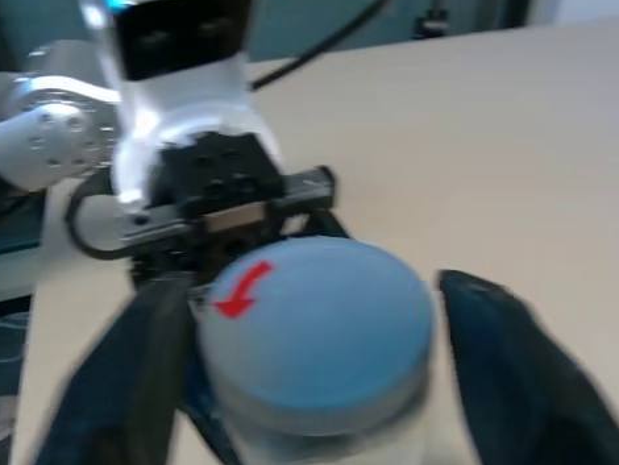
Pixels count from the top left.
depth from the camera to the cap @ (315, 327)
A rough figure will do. ~4 inches
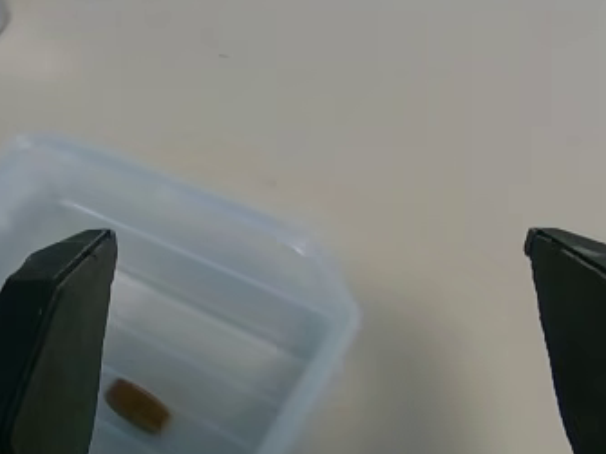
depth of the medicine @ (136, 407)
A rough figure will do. ~7 inches
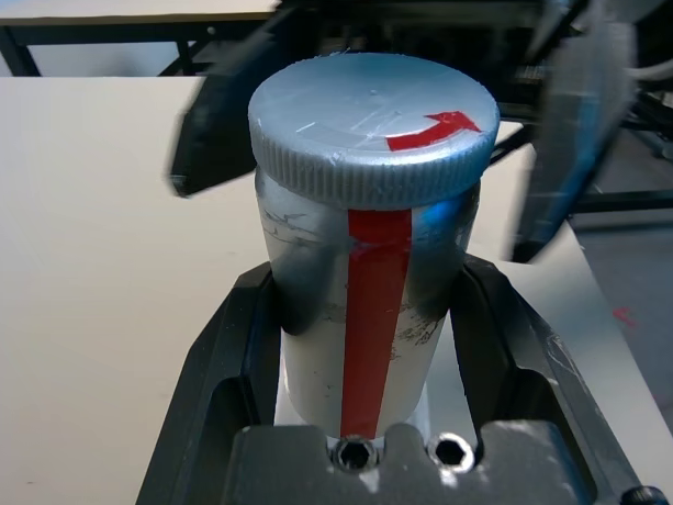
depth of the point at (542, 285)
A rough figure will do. ~12 inches
